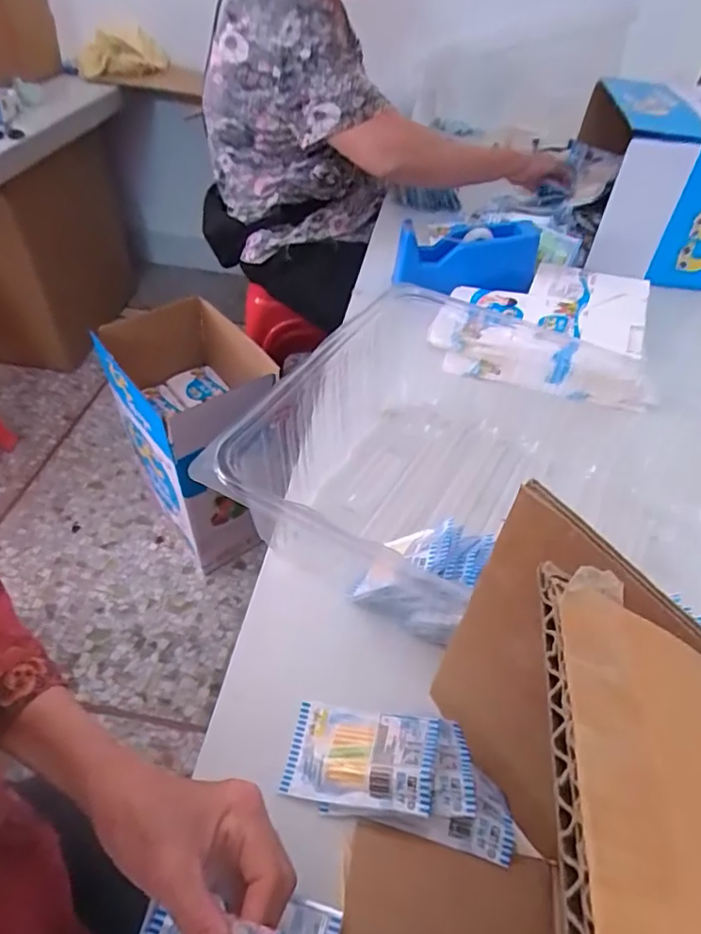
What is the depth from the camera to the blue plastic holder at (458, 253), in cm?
83.0
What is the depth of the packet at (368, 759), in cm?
39.3
